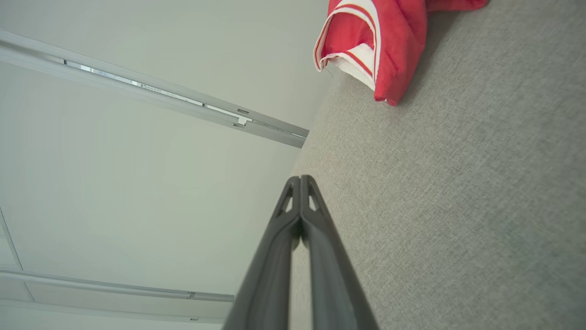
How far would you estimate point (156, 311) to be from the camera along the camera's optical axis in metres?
0.985

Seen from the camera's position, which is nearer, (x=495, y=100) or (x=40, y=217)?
(x=495, y=100)

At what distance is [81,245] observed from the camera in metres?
0.812

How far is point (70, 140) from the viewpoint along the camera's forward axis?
62.3 cm

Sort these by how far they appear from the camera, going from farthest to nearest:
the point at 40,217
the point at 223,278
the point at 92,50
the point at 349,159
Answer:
the point at 223,278 > the point at 40,217 > the point at 92,50 > the point at 349,159

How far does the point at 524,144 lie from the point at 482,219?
0.154 ft

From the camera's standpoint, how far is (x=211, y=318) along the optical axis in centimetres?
104.9

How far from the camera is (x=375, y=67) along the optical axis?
193 millimetres

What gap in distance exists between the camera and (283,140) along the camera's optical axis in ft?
2.384

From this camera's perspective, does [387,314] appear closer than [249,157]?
Yes

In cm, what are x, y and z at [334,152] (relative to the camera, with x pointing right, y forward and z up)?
(5.5, 29.8, 1.5)

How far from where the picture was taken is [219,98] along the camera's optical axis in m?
0.626

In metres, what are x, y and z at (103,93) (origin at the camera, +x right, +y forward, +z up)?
(-0.506, 0.583, 0.188)

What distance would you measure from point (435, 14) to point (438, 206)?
0.174m

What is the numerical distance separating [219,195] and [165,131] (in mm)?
271

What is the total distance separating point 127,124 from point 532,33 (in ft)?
2.601

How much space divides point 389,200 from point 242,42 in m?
0.549

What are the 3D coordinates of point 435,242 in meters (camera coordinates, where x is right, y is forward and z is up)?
(0.096, 0.150, -0.053)

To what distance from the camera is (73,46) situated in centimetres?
52.5

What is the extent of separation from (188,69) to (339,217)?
553mm

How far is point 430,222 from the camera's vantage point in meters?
0.156

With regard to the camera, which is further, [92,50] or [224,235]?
[224,235]

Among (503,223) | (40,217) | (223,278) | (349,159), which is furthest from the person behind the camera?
(223,278)
